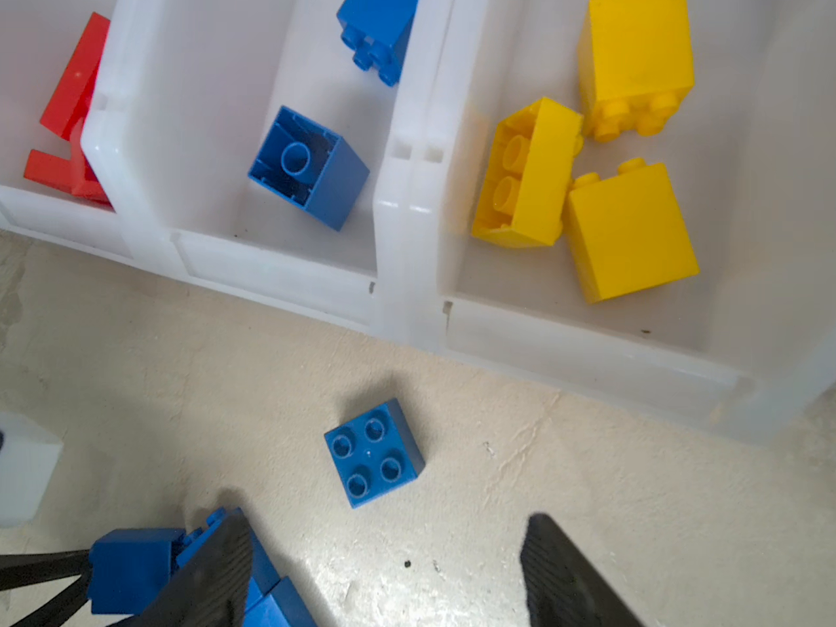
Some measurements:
<question>If the blue lego at (375,451) is nudged a bit to the right in the camera view, does the horizontal gap between it and the yellow brick at (637,76) shrink?</question>
<answer>yes</answer>
<question>Suppose someone nudged the yellow brick at (637,76) closer to the gripper. In the camera's view, would it shift left or right?</question>
<answer>left</answer>
<question>Would the blue lego at (375,451) have a bigger row number than the blue brick at (309,166) in an image array where row 0 is the top?</question>
<answer>yes</answer>
